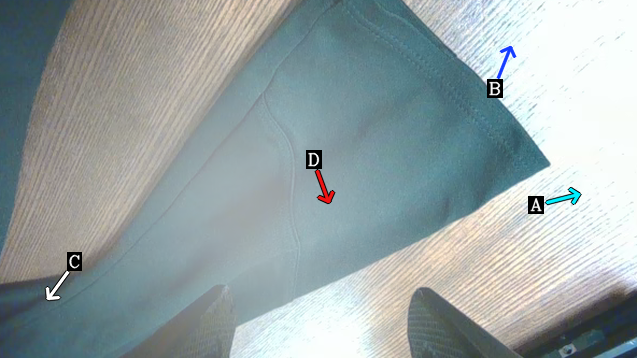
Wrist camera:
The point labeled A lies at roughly 16.5cm from the camera.
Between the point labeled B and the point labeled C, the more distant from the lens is the point labeled C.
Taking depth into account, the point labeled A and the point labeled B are 8.0cm apart.
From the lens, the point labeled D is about 18.4cm away.
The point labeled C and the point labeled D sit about 21.9cm from each other.
